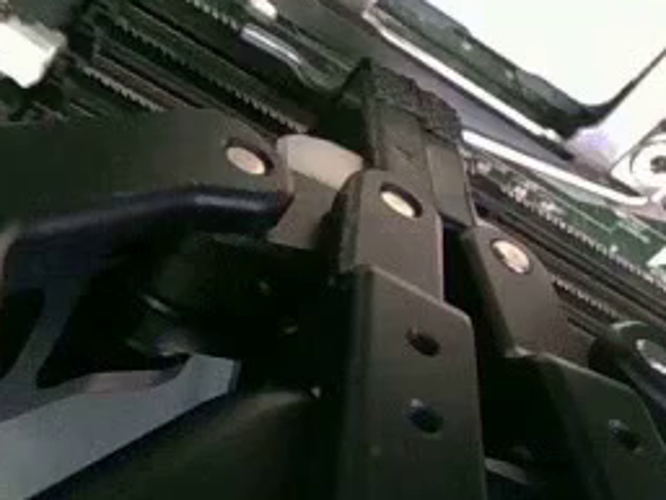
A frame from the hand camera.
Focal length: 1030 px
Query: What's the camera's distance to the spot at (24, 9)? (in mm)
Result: 138 millimetres.
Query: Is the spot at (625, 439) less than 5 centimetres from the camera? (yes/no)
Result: No.
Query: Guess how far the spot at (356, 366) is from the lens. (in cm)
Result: 8.9 centimetres.
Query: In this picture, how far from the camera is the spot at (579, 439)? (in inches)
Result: 3.7 inches.
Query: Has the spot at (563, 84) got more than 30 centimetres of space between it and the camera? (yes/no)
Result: No.
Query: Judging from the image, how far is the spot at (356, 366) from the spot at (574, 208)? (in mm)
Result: 103 millimetres.
